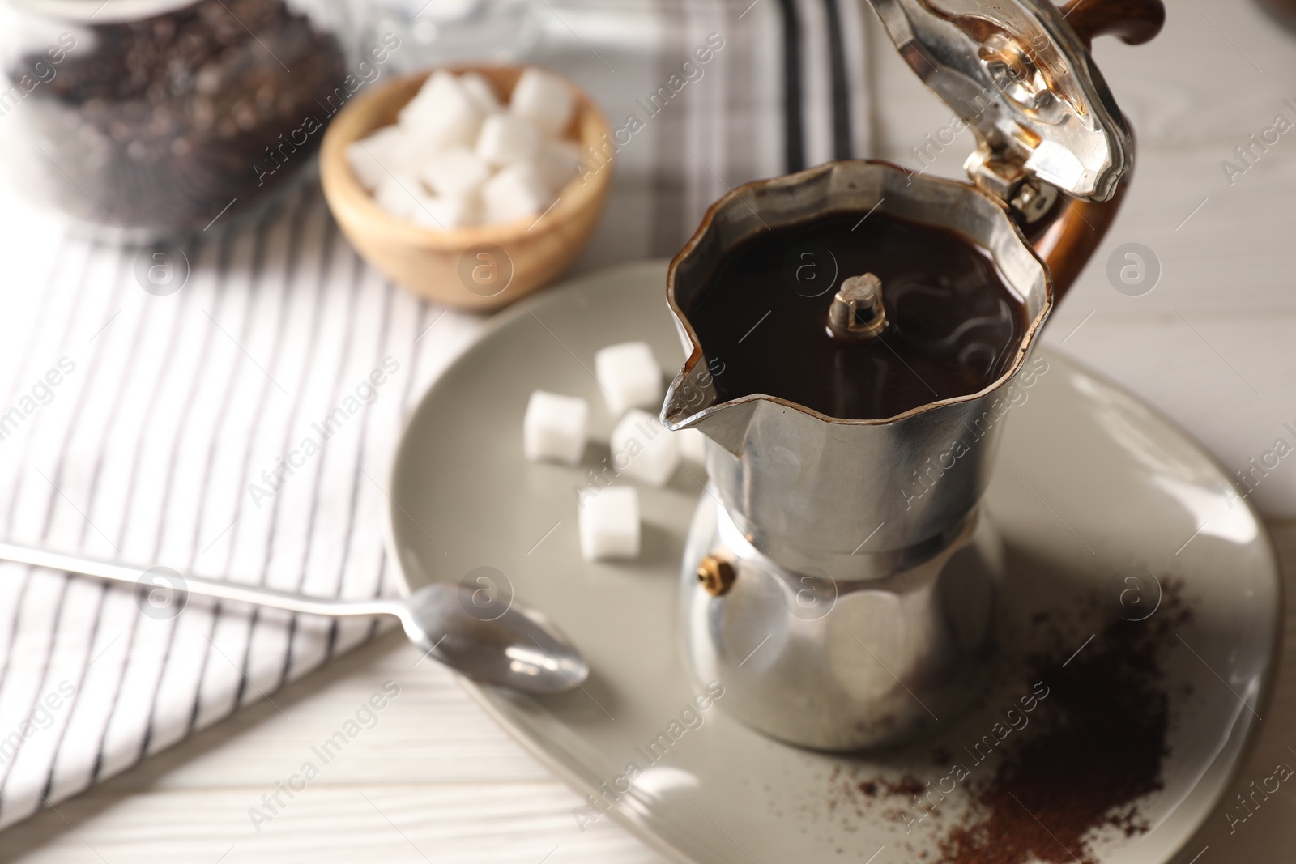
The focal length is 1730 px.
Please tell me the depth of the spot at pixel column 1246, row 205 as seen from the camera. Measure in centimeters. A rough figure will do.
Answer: 56 centimeters
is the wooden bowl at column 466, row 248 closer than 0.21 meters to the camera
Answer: No
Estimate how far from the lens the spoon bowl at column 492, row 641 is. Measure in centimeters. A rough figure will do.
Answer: 43 centimeters
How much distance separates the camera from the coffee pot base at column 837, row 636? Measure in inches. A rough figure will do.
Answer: 16 inches
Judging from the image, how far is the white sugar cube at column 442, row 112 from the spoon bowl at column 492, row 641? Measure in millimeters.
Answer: 183 millimeters
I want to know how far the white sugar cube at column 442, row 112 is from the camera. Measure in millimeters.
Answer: 534 millimeters
